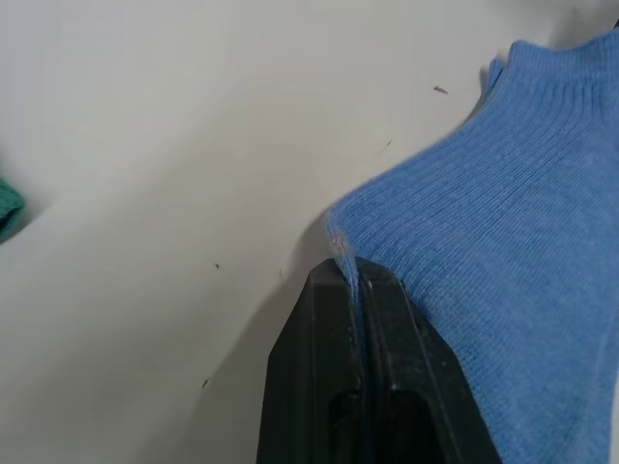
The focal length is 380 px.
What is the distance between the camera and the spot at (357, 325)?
7 centimeters
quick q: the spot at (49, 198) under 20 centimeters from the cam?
yes
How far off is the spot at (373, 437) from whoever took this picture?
6 centimeters
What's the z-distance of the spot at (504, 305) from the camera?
10 centimeters
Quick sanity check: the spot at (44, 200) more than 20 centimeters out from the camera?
no
